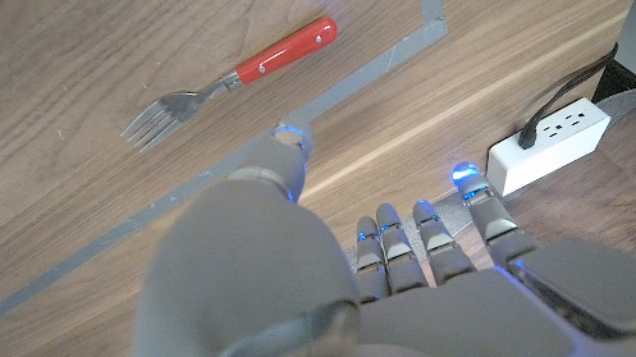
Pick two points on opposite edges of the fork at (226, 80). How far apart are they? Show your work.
Actual size ≈ 19.8 cm
Edge pixels: (128, 138), (332, 19)
Apparent size = sqrt((332 - 128)^2 + (138 - 19)^2) = 236 px
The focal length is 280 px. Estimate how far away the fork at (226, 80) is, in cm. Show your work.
Depth = focal length * actual size / apparent size = 280 * 19.8 / 236 = 23.5 cm
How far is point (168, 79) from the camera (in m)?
0.227
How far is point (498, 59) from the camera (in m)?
0.307
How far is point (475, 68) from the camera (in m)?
0.307
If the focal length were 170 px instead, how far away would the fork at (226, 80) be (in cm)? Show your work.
Depth = focal length * actual size / apparent size = 170 * 19.8 / 236 = 14.3 cm
